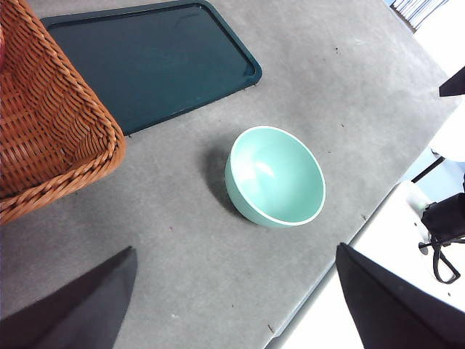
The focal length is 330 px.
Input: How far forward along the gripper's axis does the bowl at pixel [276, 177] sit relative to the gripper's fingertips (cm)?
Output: roughly 28.4cm
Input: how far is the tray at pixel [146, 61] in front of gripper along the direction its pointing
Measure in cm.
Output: roughly 32.9cm
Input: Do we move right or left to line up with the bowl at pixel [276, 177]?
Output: right
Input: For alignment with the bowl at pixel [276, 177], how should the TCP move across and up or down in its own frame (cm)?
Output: 4.8cm right, 7.7cm down
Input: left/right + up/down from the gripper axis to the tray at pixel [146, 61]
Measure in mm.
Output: 115mm left, 59mm up
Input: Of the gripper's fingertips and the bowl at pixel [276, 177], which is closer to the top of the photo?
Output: the bowl at pixel [276, 177]
